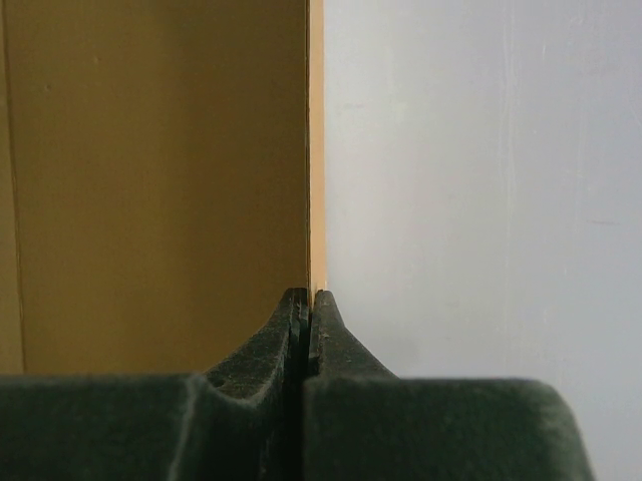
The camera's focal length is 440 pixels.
> Camera-to-pixel <498, 304> range in mm?
514 mm
> Estimate depth: pixel <342, 261>. (Unit: mm)
593 mm
> How far does pixel <339, 295> lie from the point of view of this shot in mm?
609 mm
> What's the depth of pixel <233, 44> in this frame in mm?
185 mm
> What's the depth of pixel <557, 273> in this frame in mm?
474 mm
